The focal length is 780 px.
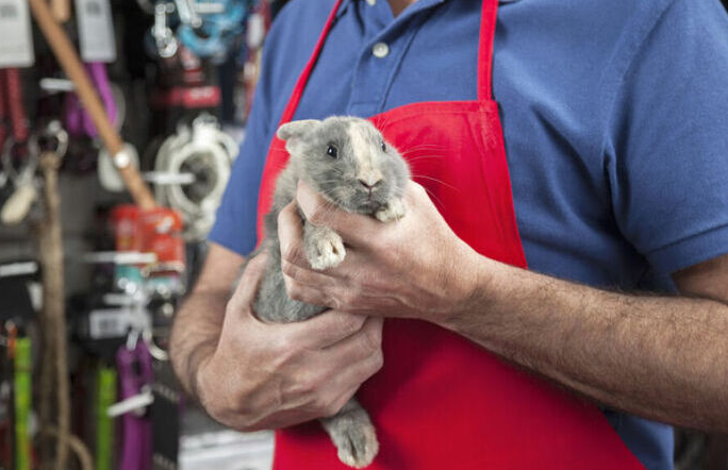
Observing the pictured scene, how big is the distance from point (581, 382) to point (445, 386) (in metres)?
0.19

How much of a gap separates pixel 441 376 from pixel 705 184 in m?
0.42

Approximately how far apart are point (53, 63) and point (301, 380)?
85.0 inches

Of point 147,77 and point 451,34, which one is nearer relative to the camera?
point 451,34

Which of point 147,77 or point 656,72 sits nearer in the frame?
point 656,72

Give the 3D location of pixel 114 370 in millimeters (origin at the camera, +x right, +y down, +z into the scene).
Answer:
(-896, 487, 2794)

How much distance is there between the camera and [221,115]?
3.04 m

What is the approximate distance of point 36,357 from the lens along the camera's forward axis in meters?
3.00

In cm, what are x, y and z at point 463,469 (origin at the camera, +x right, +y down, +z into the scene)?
(14, 33, 108)

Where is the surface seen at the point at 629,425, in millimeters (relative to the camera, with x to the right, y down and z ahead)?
(378, 272, 1111)

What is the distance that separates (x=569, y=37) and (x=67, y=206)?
8.31 feet

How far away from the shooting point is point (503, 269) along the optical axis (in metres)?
0.98

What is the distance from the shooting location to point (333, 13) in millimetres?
1346

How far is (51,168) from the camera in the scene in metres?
2.52

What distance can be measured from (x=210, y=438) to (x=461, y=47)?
2370 millimetres

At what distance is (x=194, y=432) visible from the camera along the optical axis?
314 cm

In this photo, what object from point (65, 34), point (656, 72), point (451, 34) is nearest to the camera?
point (656, 72)

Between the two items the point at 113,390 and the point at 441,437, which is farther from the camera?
the point at 113,390

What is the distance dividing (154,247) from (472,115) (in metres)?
1.86

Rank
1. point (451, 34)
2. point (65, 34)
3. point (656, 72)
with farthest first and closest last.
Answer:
1. point (65, 34)
2. point (451, 34)
3. point (656, 72)

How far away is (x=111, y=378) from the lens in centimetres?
277

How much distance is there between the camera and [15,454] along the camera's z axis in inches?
97.4

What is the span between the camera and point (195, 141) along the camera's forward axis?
294cm
